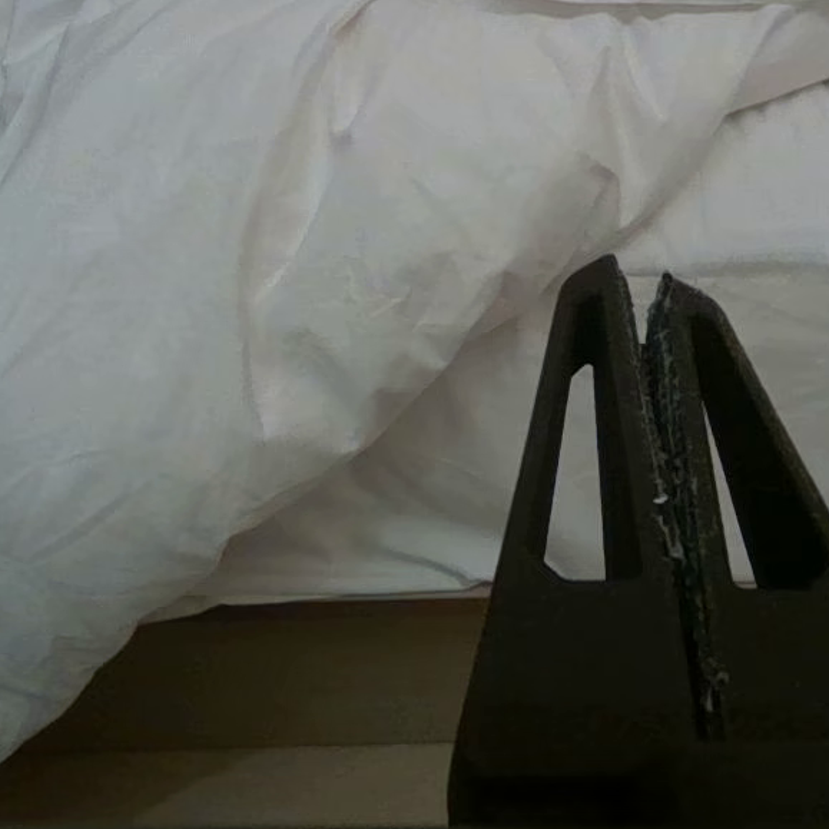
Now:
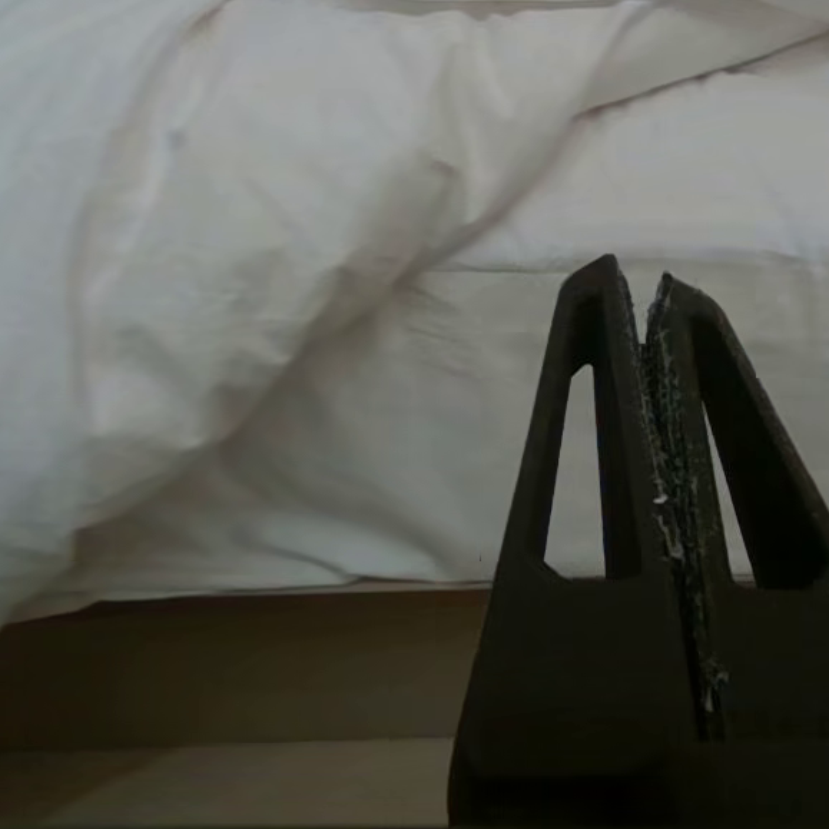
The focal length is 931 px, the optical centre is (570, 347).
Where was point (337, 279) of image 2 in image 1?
[500, 284]
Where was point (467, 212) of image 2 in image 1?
[621, 216]
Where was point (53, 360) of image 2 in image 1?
[224, 363]
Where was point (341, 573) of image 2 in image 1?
[462, 578]
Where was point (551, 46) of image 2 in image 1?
[700, 50]
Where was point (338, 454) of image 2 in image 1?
[468, 458]
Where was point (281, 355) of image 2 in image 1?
[441, 360]
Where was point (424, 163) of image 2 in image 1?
[584, 167]
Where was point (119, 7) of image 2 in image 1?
[271, 9]
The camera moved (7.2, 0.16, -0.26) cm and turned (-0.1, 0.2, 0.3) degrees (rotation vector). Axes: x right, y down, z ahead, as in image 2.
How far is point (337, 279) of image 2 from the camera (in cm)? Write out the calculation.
Same point in image 1: (500, 284)
Lens distortion: small
Without the rotation = (500, 284) rotated by (0.1, -0.2, -0.3) degrees = (496, 283)
Disparity in x = 496 - 337 = 159 px
Pixels from centre = 496 - 570 = -74 px
Depth = (focal length * move right - pixels from centre * move ahead) / disparity = (931 * 7.2 - (-74) * (-0.26)) / 159 = (6703.2 - 19.24) / 159 = 6683.96 / 159 = 42.0 cm
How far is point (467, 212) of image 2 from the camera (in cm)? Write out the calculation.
Same point in image 1: (621, 216)
Lens distortion: small
Without the rotation = (621, 216) rotated by (0.1, -0.2, -0.3) degrees = (617, 214)
Disparity in x = 617 - 467 = 150 px
Pixels from centre = 617 - 570 = 47 px
Depth = (focal length * move right - pixels from centre * move ahead) / disparity = (931 * 7.2 - 47 * (-0.26)) / 150 = (6703.2 - (-12.22)) / 150 = 6715.42 / 150 = 44.8 cm
